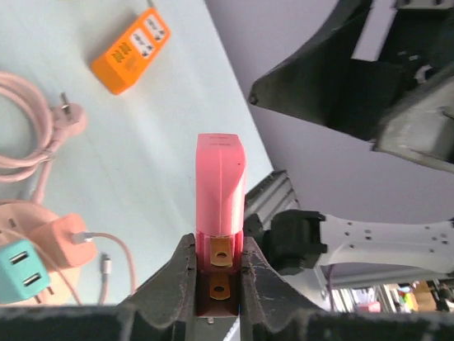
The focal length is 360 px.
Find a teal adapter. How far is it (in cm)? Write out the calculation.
Location: (11, 272)
Edges: (0, 247), (24, 299)
Size in pixels = √((24 − 0)² + (299 − 247)²) = 57 px
Physical size ≈ 4.0 cm
Depth = focal length × physical size / size in pixels = 360 × 4.0 / 57 = 25.3 cm
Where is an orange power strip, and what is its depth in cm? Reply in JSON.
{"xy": [118, 68], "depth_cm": 43.5}
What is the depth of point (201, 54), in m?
0.67
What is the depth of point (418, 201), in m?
0.73
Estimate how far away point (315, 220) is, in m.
0.51
